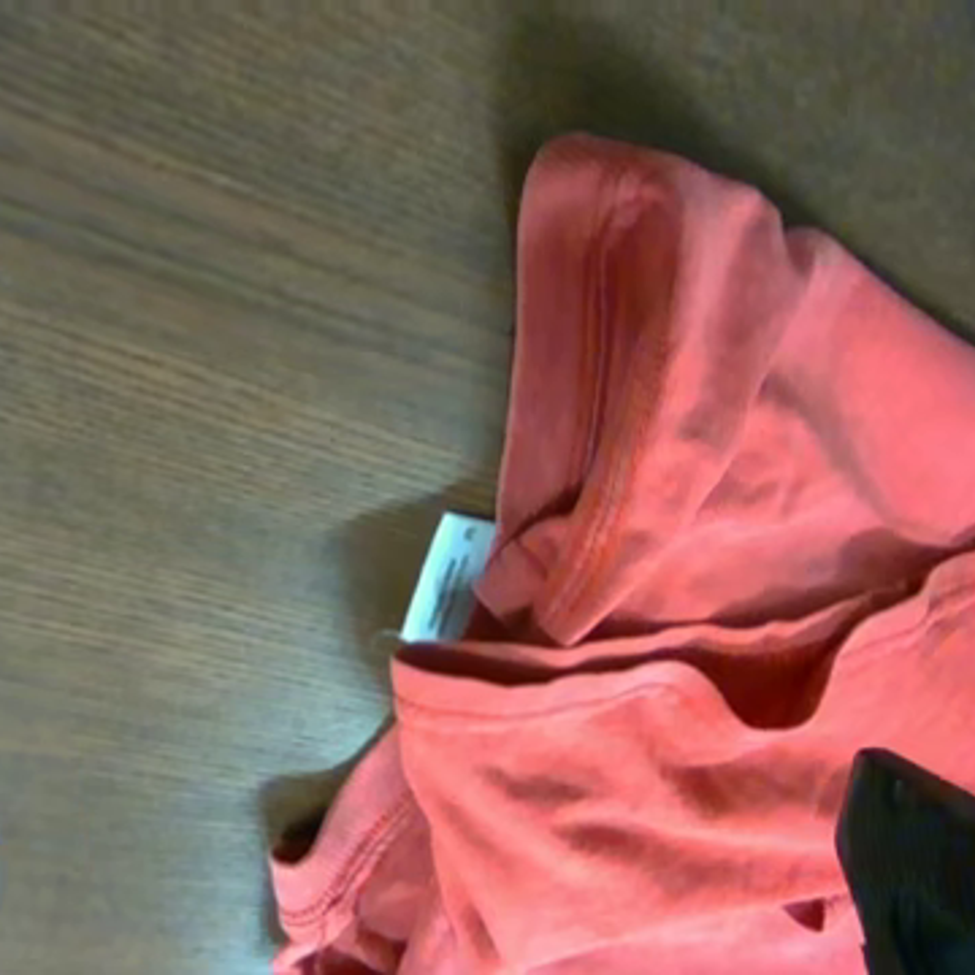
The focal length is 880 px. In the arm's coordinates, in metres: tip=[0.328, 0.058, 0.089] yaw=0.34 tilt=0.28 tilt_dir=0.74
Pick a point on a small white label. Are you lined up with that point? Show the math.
Small white label: at (440, 608)
Going straight down, the gripper lands at: (299, 489)
Error right in the picture ~ 0.031 m
Error up in the picture ~ -0.031 m
Picture right, in the arm's axes = (cos(yaw), sin(yaw)) = (cos(0.34), sin(0.34)) = (0.943, 0.333)
Picture up, in the arm's axes = (-sin(yaw), cos(yaw)) = (-0.333, 0.943)
Move = error right * picture right + error up * picture up = 0.031 * (0.943, 0.333) + (-0.031) * (-0.333, 0.943) = (0.040, -0.019) m
New position = tip + move = (0.328, 0.058) + (0.040, -0.019) = (0.368, 0.039) m
Distance to move = sqrt(0.040**2 + (-0.019)**2) = 0.044 m
Lined up (within 0.02 m)? 0.044 >= 0.02, so no
